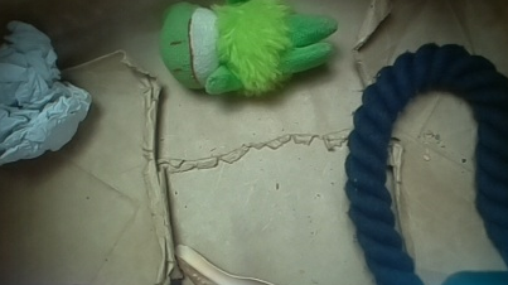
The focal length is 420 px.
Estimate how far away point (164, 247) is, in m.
0.182
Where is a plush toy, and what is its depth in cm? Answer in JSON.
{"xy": [245, 46], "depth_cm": 17.9}
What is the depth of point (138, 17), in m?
0.209
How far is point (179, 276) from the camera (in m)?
0.180
